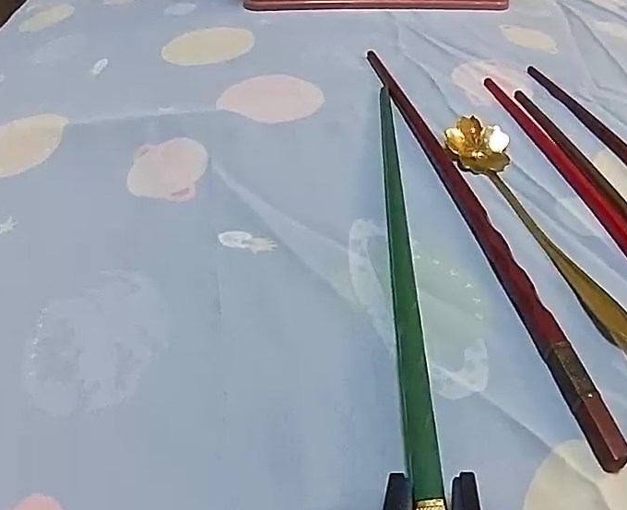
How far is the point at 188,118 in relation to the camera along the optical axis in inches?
9.82

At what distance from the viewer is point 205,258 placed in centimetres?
18.5

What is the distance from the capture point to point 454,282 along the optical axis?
17.3 cm

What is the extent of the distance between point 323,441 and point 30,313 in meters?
0.109

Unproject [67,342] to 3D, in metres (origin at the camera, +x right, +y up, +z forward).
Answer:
(-0.077, -0.024, 0.164)

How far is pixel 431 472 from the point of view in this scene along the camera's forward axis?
4.86 inches

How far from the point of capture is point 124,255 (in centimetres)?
18.9

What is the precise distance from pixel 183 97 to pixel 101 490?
7.49 inches

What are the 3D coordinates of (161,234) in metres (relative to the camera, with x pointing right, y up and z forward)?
(-0.053, 0.008, 0.195)

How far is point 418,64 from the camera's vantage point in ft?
0.936

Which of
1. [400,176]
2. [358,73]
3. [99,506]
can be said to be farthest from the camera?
[358,73]

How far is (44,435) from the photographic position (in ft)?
0.462

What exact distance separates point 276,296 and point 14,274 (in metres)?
0.100

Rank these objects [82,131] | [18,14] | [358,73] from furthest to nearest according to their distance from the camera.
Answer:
[18,14], [358,73], [82,131]

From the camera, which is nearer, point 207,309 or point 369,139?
point 207,309

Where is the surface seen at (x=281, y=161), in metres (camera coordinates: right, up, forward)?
(-0.013, 0.036, 0.221)

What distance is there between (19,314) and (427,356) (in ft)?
0.440

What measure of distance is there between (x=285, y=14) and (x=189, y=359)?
0.259 m

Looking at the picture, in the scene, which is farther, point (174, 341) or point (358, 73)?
point (358, 73)

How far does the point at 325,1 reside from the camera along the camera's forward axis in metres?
0.351

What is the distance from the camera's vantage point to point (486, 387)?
14.5 cm

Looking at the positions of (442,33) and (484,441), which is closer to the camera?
(484,441)

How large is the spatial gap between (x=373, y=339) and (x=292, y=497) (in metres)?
0.052
